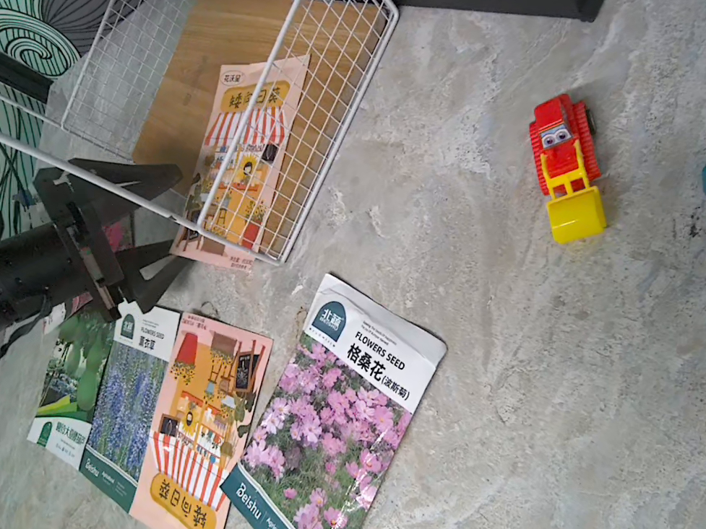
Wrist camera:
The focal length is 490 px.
| depth of the toy car | 24.2 cm |
| the toy car len | 6.8 cm |
